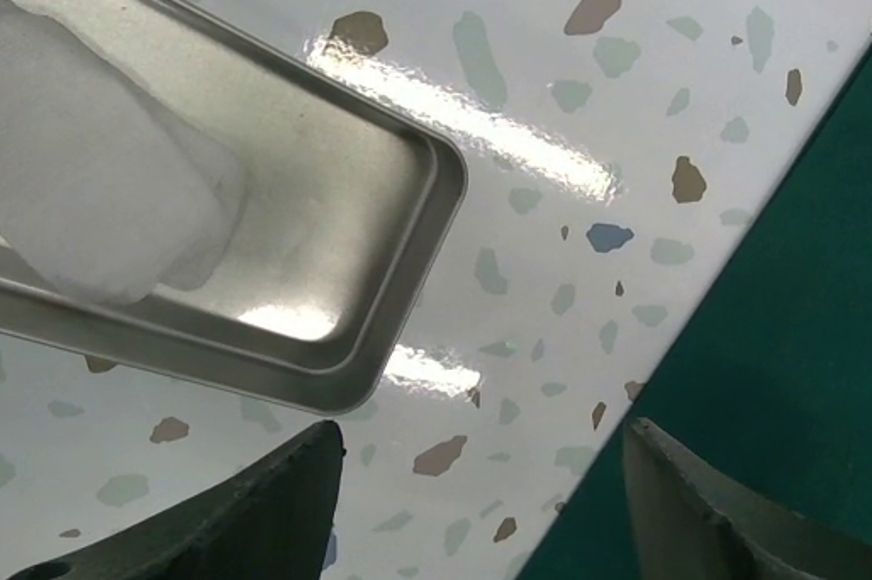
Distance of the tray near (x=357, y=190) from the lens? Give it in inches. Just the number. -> 8.0
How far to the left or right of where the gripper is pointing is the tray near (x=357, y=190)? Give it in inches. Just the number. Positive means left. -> 1.6
